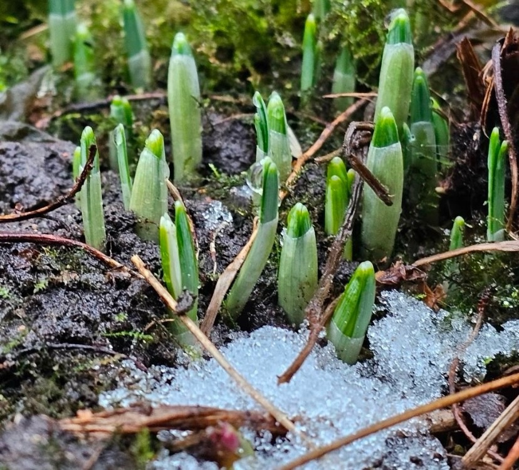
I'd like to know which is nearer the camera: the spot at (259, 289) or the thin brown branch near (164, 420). the thin brown branch near (164, 420)
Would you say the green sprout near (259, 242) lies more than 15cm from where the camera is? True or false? true
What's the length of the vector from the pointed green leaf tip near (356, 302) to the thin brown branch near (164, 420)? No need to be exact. 6cm
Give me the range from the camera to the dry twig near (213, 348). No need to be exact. 21cm
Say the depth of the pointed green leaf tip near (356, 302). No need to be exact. 22cm
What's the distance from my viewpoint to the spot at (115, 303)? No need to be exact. 23cm
